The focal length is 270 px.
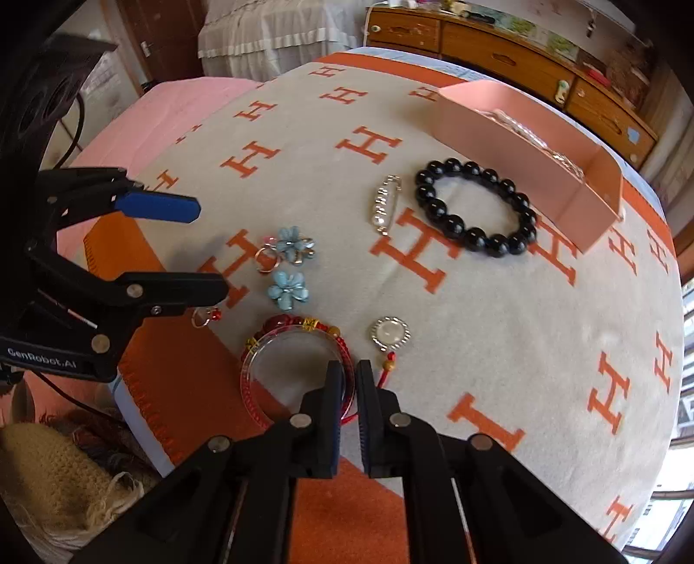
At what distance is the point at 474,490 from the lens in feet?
0.171

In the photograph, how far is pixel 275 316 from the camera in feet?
0.463

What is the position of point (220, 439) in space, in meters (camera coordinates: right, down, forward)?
(-0.038, 0.042, 0.066)

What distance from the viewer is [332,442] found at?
71 mm

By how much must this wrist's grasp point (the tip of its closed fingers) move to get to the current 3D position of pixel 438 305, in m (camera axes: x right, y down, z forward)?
(0.049, -0.033, 0.011)

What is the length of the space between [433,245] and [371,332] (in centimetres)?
6.7

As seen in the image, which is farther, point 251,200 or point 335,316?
point 251,200

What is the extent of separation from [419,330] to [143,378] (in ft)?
0.587

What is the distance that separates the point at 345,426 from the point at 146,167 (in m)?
0.373

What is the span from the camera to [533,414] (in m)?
0.111

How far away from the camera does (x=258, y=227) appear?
0.567 ft

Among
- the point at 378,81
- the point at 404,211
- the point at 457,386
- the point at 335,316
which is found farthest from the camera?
the point at 378,81

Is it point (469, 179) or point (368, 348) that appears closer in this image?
point (368, 348)

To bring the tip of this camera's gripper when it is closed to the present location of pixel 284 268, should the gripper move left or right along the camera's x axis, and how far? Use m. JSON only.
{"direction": "left", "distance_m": 0.040}

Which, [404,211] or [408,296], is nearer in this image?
[408,296]

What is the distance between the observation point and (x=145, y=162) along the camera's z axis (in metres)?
0.491

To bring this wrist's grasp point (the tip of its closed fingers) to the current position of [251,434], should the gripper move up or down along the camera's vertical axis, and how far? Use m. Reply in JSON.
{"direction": "down", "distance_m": 0.035}

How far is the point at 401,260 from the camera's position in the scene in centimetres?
15.3

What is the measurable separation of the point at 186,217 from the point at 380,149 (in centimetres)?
16.1

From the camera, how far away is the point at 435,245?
156 mm

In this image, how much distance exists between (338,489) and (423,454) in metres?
0.073

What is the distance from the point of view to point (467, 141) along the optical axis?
17.7 centimetres

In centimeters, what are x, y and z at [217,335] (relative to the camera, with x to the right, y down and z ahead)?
(-7.8, 2.2, 14.4)

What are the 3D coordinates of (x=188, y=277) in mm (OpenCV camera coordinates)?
(-71, -9, 103)

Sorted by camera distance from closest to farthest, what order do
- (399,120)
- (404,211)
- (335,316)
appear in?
(335,316) < (404,211) < (399,120)

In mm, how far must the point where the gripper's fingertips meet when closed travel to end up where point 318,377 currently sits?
17

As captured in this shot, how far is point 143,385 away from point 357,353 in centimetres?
14.5
